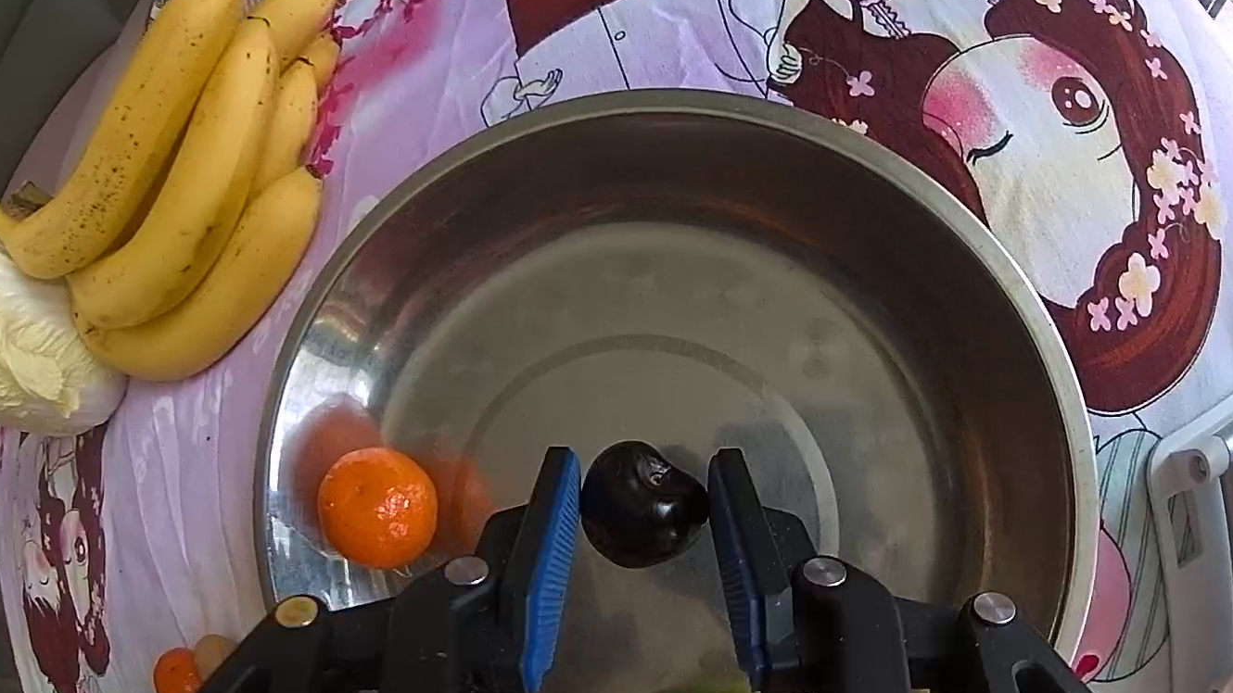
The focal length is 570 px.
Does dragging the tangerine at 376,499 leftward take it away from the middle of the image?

yes

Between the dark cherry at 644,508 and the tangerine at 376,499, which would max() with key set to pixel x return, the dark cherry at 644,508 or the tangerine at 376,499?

the dark cherry

